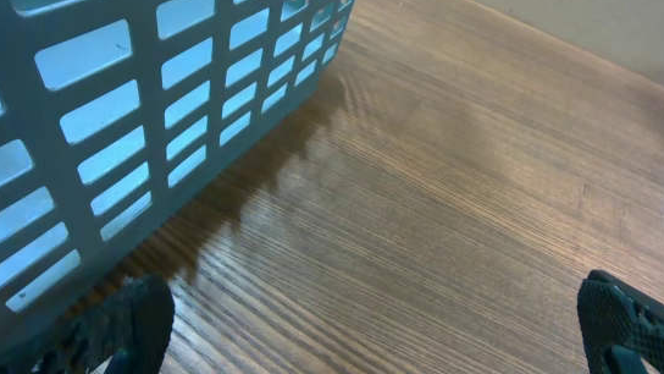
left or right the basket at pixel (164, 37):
left
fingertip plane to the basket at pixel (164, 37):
7 centimeters
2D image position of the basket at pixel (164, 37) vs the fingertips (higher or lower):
higher
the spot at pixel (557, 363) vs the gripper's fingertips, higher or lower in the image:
lower
